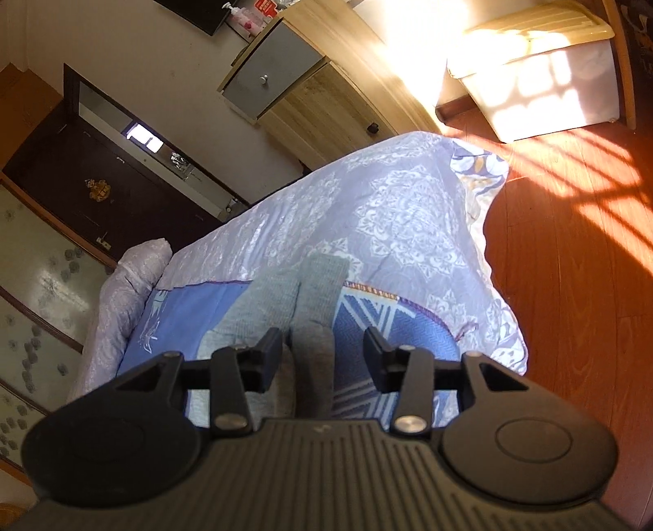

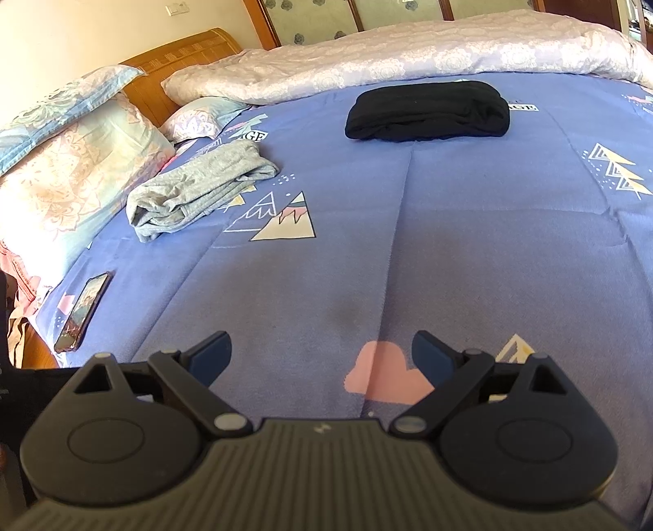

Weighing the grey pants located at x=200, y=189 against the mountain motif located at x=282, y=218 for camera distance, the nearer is the mountain motif.
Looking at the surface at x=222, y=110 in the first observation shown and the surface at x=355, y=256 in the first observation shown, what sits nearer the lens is the surface at x=355, y=256 in the first observation shown.
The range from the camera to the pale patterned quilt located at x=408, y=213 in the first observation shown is 21.7 cm.
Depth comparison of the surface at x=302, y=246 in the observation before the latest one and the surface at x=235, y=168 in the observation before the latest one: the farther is the surface at x=235, y=168 in the observation before the latest one.
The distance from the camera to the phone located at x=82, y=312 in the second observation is 35.5 cm.
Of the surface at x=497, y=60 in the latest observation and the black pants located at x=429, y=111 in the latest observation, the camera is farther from the surface at x=497, y=60 in the latest observation.
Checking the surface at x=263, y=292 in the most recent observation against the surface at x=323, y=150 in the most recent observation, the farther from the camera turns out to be the surface at x=323, y=150 in the most recent observation.
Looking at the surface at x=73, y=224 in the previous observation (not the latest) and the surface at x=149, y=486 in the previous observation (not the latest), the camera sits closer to the surface at x=149, y=486 in the previous observation (not the latest).
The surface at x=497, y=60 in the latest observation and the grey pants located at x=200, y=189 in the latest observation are 73.2 cm apart.
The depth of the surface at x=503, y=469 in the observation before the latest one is 3.8 cm.
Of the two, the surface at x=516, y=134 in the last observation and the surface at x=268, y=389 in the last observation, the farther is the surface at x=516, y=134 in the last observation.
